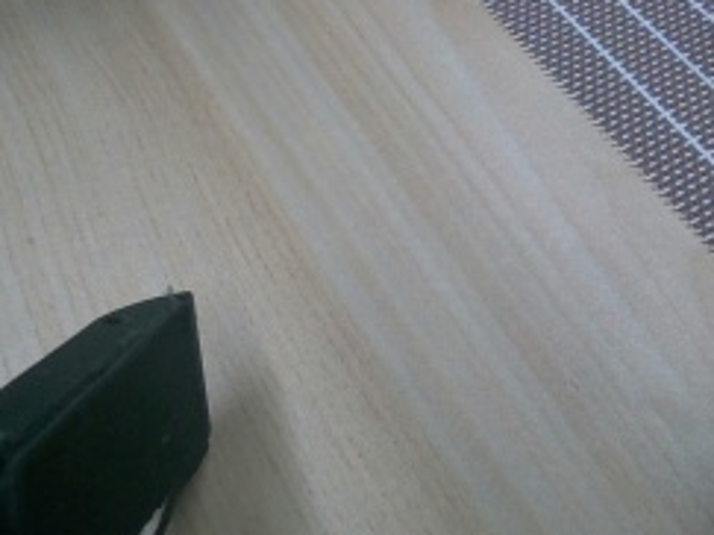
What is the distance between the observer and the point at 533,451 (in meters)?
0.091

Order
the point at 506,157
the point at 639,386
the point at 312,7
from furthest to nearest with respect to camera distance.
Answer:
1. the point at 312,7
2. the point at 506,157
3. the point at 639,386

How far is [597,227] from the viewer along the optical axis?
0.347 feet

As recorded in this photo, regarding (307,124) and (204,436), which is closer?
(204,436)

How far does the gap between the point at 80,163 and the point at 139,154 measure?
11 millimetres

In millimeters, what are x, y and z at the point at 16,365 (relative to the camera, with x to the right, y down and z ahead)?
(-52, 15, 108)

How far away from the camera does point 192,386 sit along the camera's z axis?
8.3cm

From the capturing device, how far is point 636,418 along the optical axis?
3.56 inches

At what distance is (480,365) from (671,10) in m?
0.088

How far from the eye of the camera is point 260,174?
120 millimetres

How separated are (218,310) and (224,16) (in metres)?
0.068

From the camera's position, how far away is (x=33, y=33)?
14.4cm

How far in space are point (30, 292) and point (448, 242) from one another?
0.070 metres

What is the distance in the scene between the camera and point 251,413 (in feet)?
0.329

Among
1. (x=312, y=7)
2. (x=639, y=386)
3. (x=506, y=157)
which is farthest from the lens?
(x=312, y=7)

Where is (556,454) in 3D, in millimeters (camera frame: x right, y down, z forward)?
(29, 27, 90)

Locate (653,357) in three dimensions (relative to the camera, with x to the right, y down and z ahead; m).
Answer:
(0.046, 0.014, 0.094)

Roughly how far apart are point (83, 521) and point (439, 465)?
0.154 feet

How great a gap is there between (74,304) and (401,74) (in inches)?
2.82

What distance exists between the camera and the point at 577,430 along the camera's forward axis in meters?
0.091

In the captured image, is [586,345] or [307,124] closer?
[586,345]

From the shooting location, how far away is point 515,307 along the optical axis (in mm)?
101

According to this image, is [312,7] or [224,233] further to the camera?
[312,7]
